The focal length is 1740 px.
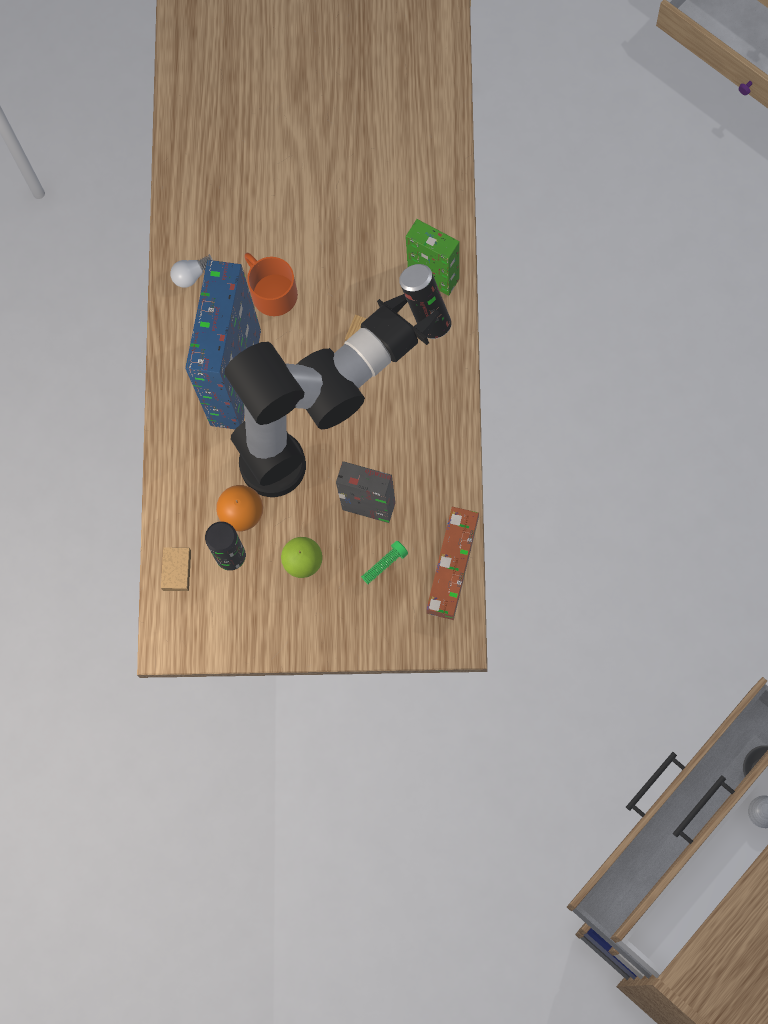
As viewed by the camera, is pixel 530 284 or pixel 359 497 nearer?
pixel 359 497

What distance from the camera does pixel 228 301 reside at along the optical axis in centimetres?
279.9

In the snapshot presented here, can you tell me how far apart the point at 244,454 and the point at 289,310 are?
33.6cm

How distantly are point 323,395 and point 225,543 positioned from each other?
1.095 feet

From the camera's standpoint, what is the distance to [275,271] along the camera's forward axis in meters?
3.109

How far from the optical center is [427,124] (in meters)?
3.194

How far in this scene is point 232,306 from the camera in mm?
2796

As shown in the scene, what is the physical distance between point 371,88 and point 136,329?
100.5cm

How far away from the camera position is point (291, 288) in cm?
304.0

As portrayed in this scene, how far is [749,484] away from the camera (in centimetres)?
382.1

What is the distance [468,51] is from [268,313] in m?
0.634

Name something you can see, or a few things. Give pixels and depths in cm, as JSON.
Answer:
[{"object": "mug", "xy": [271, 285], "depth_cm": 311.6}]

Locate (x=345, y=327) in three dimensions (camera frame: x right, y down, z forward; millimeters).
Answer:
(-69, -328, 3093)

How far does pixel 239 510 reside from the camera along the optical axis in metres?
2.936

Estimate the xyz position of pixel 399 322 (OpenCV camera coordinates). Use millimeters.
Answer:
(24, -297, 2724)

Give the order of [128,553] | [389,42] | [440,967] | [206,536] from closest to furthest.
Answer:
[206,536] < [389,42] < [440,967] < [128,553]

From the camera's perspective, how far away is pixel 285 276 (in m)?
3.118

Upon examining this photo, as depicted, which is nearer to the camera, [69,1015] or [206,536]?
[206,536]
